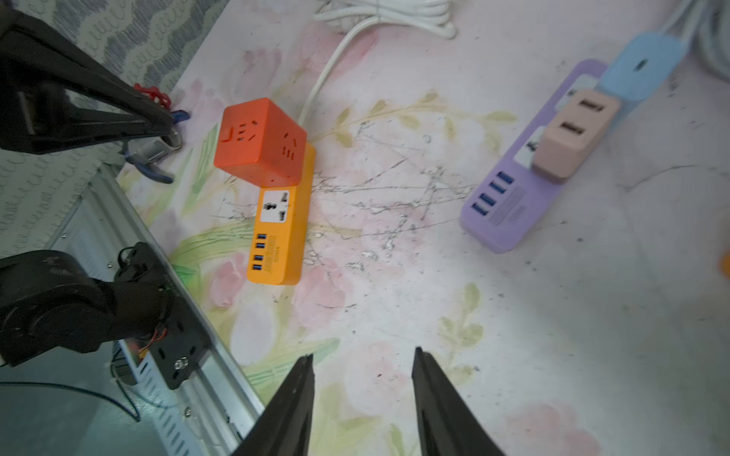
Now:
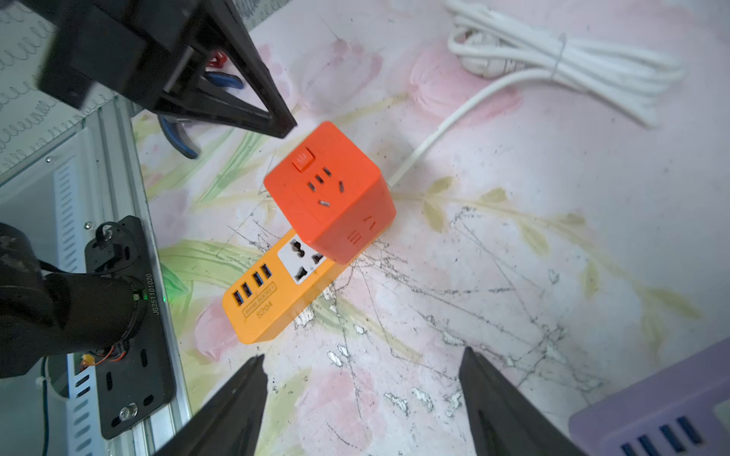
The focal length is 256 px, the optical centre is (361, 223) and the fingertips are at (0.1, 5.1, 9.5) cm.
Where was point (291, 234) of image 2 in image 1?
[261, 200]
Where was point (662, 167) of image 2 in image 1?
[466, 53]
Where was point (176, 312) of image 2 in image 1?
[193, 290]
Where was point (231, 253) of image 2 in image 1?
[218, 232]
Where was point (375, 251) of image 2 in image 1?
[314, 180]
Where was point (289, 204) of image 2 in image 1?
[228, 165]
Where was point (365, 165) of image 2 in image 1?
[261, 108]
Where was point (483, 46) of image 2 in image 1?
[332, 11]
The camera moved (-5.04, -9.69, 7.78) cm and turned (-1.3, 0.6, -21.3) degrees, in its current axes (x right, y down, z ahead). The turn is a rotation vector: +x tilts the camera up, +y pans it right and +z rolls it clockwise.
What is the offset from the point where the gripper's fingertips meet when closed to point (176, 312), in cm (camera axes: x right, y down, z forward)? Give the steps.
In image 1: (193, 290)
Lens distortion: small
With the camera's turn undone = (193, 290) rotated by (1.3, -0.6, 21.3) degrees = (178, 218)
Disparity in y = 218 - 312 = -94 px
Pixels from centre = 218 - 223 = -5 px
Depth = (focal length · move down - pixels from centre · move ahead) / disparity = (256 · (-9.69) - (-5) · 7.78) / (-94) = (-2480.64 - (-38.9)) / (-94) = -2441.74 / (-94) = 26.0 cm
Right of the camera ≈ -18.8 cm
Down from the camera ≈ 8.5 cm
From the fingertips = (right, down, depth) - fingertips = (-18.8, 8.5, 26.0) - (0.1, 5.1, 9.5) = (-18.9, 3.4, 16.5) cm
Between the fingers? no
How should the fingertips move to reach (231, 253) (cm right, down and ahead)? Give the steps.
In image 1: (218, 232)
Lens distortion: small
With the camera's turn undone = (218, 232) rotated by (1.3, -0.6, 21.3) degrees = (222, 173)
Disparity in y = 173 - 253 = -80 px
Pixels from centre = 173 - 223 = -50 px
Depth = (focal length · move down - pixels from centre · move ahead) / disparity = (256 · (-9.69) - (-50) · 7.78) / (-80) = (-2480.64 - (-389)) / (-80) = -2091.64 / (-80) = 26.1 cm
Right of the camera ≈ -13.2 cm
Down from the camera ≈ 2.8 cm
From the fingertips = (right, down, depth) - fingertips = (-13.2, 2.8, 26.1) - (0.1, 5.1, 9.5) = (-13.3, -2.3, 16.6) cm
Between the fingers? no
